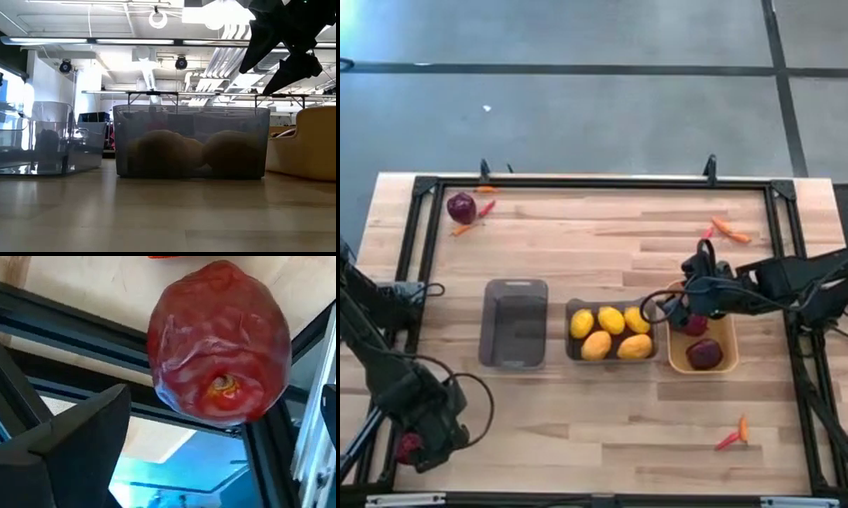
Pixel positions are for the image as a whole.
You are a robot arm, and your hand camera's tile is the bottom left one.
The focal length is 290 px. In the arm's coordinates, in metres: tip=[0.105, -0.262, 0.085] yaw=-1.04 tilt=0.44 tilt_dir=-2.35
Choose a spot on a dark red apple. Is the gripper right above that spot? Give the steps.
Dark red apple: pixel (219, 342)
Spot straight below the gripper: (221, 361)
Error right in the image ≈ 0.000 m
Error up in the image ≈ 0.006 m
Image right, in the arm's axes = (cos(yaw), sin(yaw)) = (cos(-1.04), sin(-1.04)) = (0.506, -0.862)
Image up, in the arm's axes = (-sin(yaw), cos(yaw)) = (0.862, 0.506)
Move = error right · image right + error up · image up = 0.000 · (0.506, -0.862) + 0.006 · (0.862, 0.506) = (0.005, 0.003) m
Goal = tip + move = (0.105, -0.262) + (0.005, 0.003) = (0.110, -0.259) m
Distance to move = √(0.005² + 0.003²) = 0.006 m
Lined up (within 0.02 m)? 0.006 < 0.02, so yes
